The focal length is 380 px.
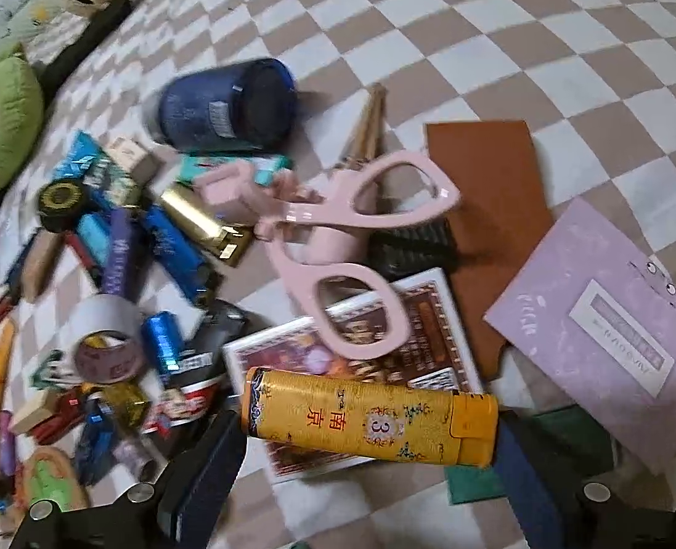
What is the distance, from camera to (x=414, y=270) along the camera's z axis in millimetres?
133

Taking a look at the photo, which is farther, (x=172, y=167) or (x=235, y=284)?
(x=172, y=167)

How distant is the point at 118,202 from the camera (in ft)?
0.693

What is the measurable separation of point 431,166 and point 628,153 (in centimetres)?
10.8

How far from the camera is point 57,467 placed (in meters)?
0.194

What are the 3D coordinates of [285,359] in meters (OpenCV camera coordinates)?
(-0.019, 0.031, 0.136)

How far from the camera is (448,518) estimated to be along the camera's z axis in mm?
121

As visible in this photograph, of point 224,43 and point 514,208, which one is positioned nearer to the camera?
point 514,208

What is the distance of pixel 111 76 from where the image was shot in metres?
0.313

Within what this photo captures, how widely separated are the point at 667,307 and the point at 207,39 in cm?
35.9

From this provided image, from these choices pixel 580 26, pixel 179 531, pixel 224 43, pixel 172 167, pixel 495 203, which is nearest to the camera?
pixel 179 531

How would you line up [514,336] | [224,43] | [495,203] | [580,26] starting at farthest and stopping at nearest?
[224,43] > [580,26] > [495,203] > [514,336]

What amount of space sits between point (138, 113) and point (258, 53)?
0.116 meters

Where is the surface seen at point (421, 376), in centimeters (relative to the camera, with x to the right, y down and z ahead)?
(2.8, 3.4, 12.4)

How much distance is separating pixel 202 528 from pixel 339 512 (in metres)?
0.083

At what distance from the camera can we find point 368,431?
10.5 centimetres

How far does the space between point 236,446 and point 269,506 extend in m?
0.068

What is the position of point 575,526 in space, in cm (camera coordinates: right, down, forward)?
(4.7, 5.0, 5.3)

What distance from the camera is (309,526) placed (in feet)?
0.452

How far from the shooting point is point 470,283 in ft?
0.439

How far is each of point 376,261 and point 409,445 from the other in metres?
0.067

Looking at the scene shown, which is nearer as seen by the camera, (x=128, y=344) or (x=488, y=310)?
(x=488, y=310)

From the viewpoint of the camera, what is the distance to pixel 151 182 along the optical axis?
23.3 cm
